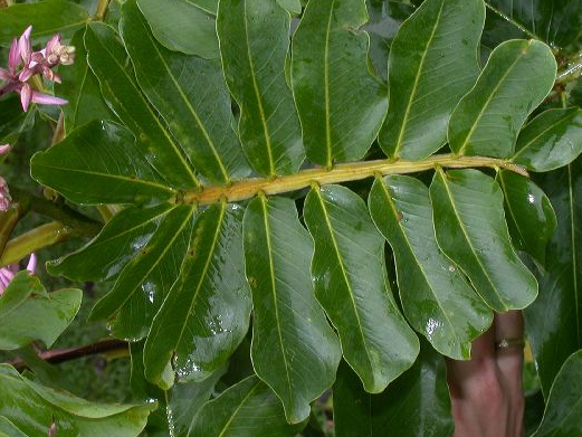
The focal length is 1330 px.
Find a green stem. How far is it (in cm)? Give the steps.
Pixel: (335, 178)
Edge pixels: (178, 198), (523, 168)
Size in pixels = sqrt((523 - 178)^2 + (198 - 168)^2) = 346 px
Real size: about 27.3 cm
Depth = focal length * real size / size in pixels = 1330 * 27.3 / 346 = 104.9 cm
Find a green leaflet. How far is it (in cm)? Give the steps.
Pixel: (286, 307)
Edge pixels: (266, 198), (306, 417)
Size in pixels = sqrt((306 - 266)^2 + (417 - 198)^2) = 223 px
Real size: about 17.3 cm
Depth = focal length * real size / size in pixels = 1330 * 17.3 / 223 = 103.2 cm
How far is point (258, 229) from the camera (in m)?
1.032
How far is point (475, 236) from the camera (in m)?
1.004
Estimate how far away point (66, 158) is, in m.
1.002
